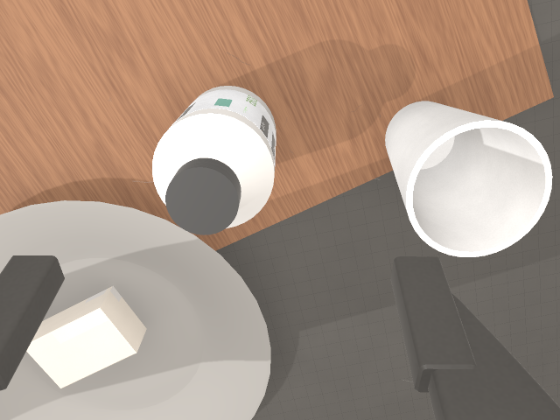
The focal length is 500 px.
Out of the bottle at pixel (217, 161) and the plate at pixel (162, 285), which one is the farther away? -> The plate
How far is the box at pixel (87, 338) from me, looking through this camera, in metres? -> Approximately 0.335 m
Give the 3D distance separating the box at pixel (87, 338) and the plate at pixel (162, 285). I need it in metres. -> Approximately 0.059 m
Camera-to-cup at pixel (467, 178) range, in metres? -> Approximately 0.286 m
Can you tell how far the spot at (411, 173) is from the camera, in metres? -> Approximately 0.219 m
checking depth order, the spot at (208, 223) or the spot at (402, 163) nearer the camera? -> The spot at (208, 223)
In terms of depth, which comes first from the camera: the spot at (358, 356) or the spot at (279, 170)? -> The spot at (279, 170)
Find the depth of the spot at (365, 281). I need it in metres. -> Approximately 0.359 m
